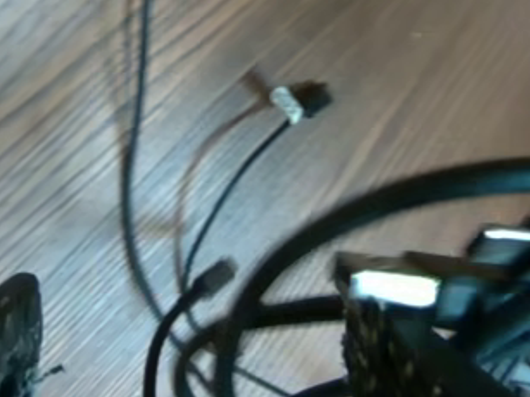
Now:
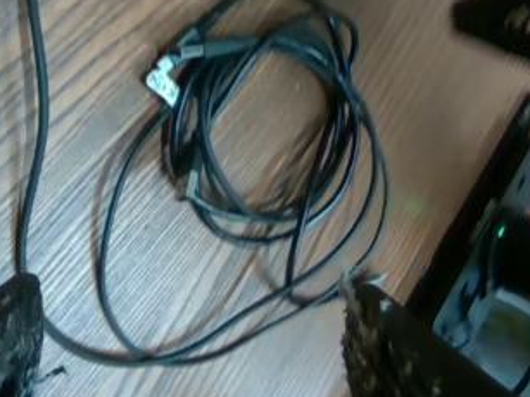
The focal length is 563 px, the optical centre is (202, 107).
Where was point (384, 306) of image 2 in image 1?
on the gripper
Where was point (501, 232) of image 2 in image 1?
out of view
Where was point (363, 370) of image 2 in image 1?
on the gripper
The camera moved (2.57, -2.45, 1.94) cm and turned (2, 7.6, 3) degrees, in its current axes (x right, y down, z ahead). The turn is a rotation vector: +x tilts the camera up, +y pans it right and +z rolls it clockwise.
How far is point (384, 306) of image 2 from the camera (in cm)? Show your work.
In image 1: it moves with the camera, so can't triangulate
Depth ≈ 8.1 cm
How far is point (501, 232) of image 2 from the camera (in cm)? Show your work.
In image 1: out of view, so can't triangulate
Depth ≈ 44.3 cm
